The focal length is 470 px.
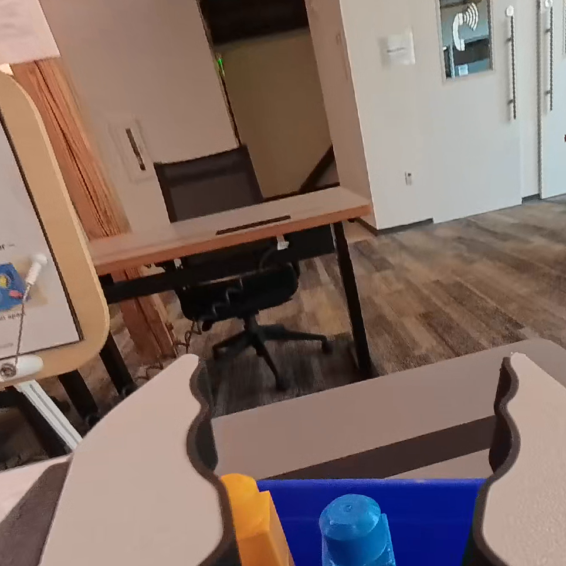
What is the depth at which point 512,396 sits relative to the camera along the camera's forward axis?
0.10 metres

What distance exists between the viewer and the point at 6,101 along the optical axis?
0.42m

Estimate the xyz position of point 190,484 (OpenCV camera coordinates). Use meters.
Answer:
(-0.016, 0.036, 0.080)

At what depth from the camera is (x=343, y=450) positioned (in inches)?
17.37

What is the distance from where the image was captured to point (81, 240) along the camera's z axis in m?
0.42

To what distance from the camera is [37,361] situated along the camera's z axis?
16.33 inches

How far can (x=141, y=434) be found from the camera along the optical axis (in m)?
0.10

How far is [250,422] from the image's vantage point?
0.54 metres

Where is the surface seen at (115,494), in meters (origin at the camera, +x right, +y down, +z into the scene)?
(-0.028, 0.037, 0.079)

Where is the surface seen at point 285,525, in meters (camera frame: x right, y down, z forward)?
(0.001, 0.153, 0.272)

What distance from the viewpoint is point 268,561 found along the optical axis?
21.3cm

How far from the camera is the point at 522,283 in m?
2.65
